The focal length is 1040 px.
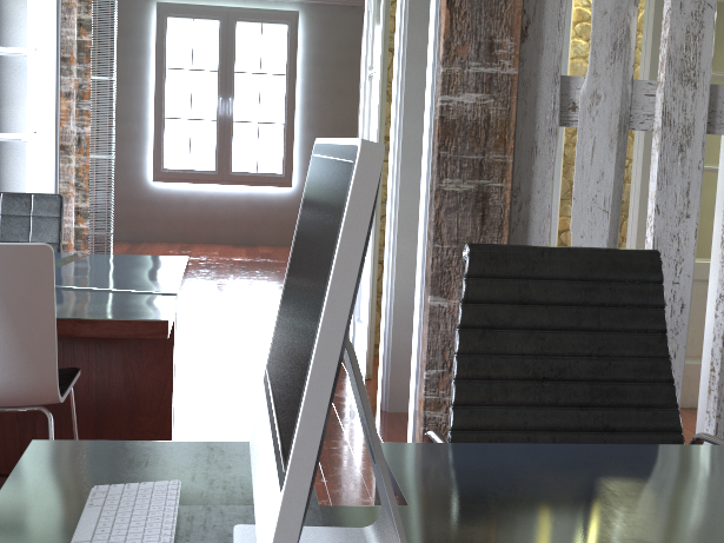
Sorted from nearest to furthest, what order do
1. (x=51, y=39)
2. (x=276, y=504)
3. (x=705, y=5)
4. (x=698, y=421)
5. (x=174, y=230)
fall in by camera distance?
1. (x=276, y=504)
2. (x=705, y=5)
3. (x=698, y=421)
4. (x=51, y=39)
5. (x=174, y=230)

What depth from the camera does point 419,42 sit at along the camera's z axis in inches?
181

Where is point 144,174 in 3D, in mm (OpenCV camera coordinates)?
(-2474, -1097, 11859)

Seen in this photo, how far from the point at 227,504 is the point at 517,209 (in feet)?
4.21

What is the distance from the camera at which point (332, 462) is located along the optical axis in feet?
13.1

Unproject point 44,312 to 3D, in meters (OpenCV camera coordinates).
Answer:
(-0.84, 0.11, 2.77)

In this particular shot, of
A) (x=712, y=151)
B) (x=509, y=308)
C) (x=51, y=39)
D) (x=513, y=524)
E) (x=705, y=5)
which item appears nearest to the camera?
(x=513, y=524)

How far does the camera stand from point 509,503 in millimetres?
1428

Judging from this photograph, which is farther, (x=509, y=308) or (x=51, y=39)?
(x=51, y=39)

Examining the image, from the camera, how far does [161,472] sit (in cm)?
149

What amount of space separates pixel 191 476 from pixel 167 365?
216cm

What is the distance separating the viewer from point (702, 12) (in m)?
2.45

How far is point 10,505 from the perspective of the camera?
1334 mm

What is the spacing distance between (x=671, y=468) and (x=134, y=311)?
205cm

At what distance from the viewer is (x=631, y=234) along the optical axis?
499 cm

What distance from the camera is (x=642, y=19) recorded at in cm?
601

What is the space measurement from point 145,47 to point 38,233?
730 centimetres

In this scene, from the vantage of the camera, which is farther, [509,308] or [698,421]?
[698,421]

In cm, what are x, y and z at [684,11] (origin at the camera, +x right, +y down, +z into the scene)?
(76, -61, 244)

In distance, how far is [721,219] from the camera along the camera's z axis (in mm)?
4094

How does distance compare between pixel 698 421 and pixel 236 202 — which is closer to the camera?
pixel 698 421

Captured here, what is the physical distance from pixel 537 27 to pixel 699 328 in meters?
3.08

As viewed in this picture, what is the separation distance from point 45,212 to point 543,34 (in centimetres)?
310
